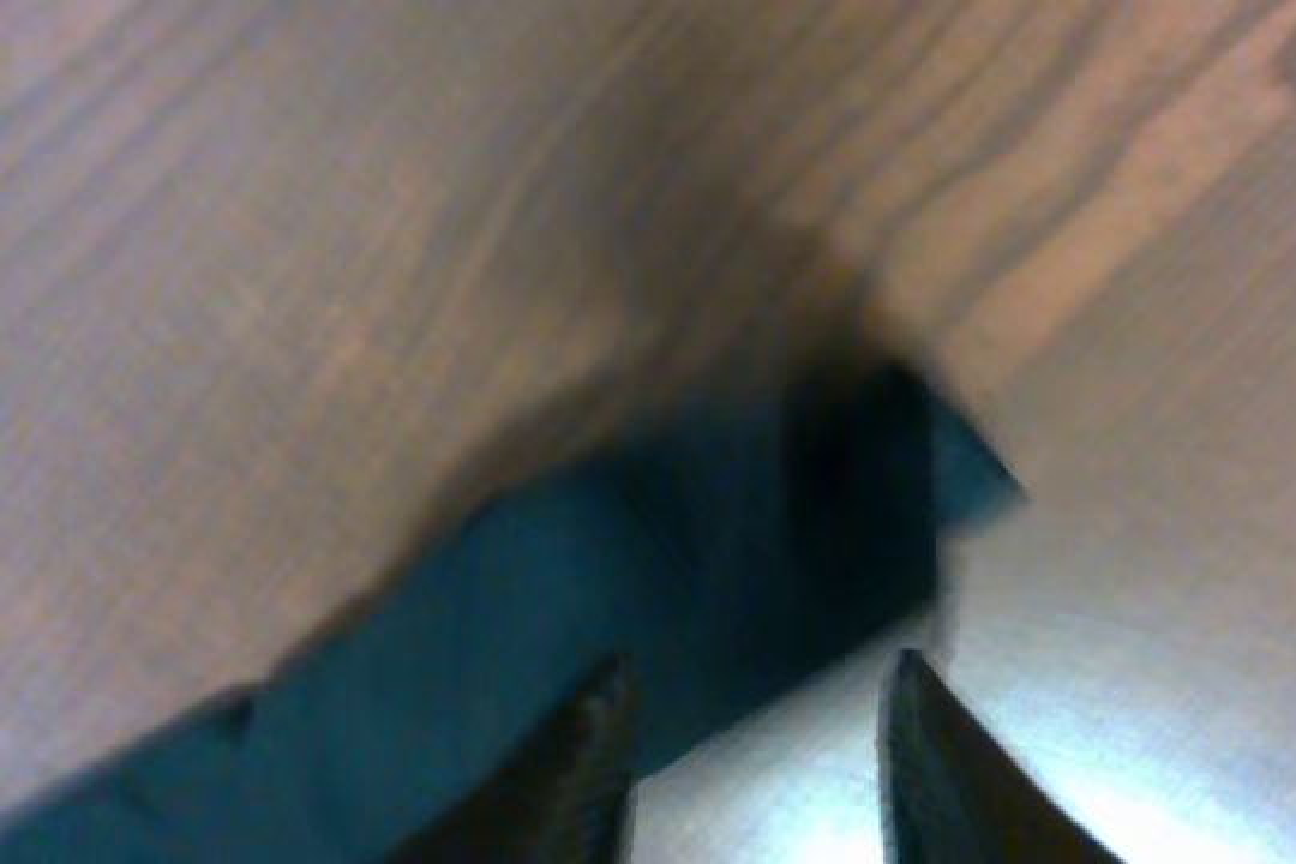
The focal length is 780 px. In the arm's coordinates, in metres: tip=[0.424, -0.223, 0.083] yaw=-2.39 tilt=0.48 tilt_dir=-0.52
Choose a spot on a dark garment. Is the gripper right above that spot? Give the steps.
Dark garment: pixel (716, 553)
Where the gripper would land: (820, 586)
Gap right in the picture ~ -0.025 m
Gap up in the picture ~ 0.007 m
Picture right, in the arm's axes = (cos(yaw), sin(yaw)) = (cos(-2.39), sin(-2.39)) = (-0.731, -0.683)
Picture up, in the arm's axes = (-sin(yaw), cos(yaw)) = (0.683, -0.731)
Move = gap right * picture right + gap up * picture up = -0.025 * (-0.731, -0.683) + 0.007 * (0.683, -0.731) = (0.023, 0.012) m
New position = tip + move = (0.424, -0.223) + (0.023, 0.012) = (0.447, -0.211) m
Length of the move = sqrt(0.023**2 + 0.012**2) = 0.026 m
Lined up (within 0.02 m)? 0.026 >= 0.02, so no
